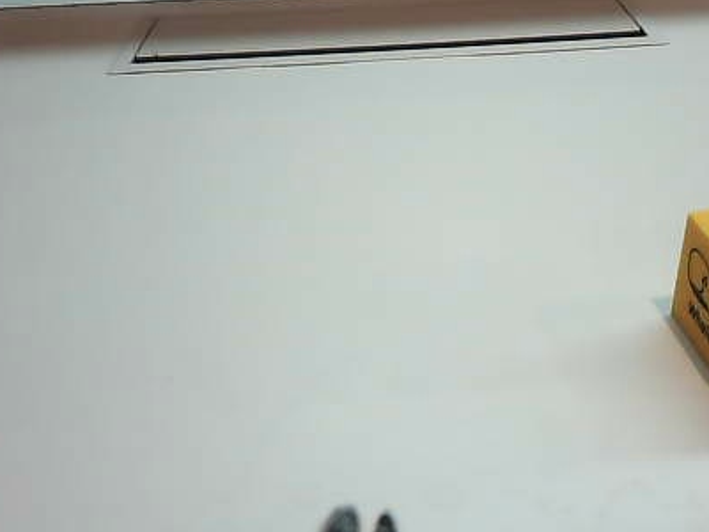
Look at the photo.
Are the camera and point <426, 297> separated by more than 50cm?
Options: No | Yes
No
